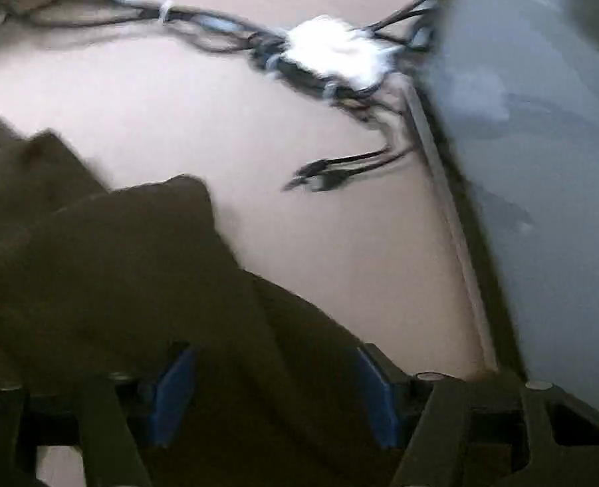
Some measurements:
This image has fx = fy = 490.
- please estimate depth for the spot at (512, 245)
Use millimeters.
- 215 mm
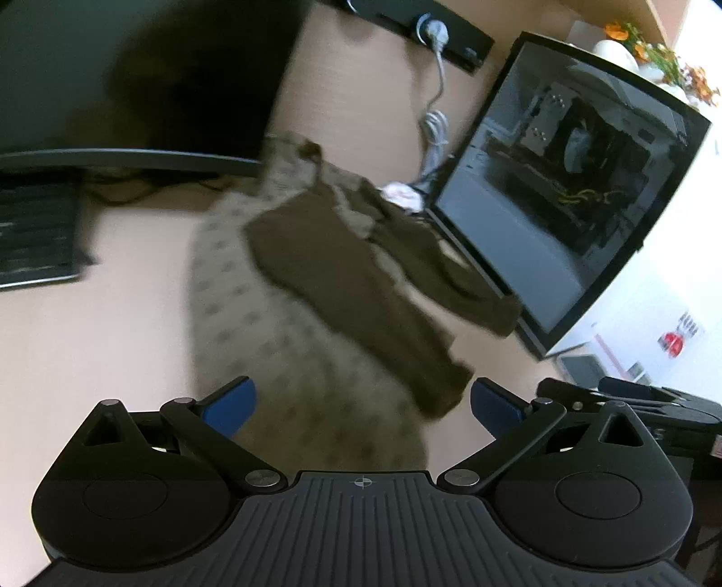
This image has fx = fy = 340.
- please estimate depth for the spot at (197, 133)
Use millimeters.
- 235 mm
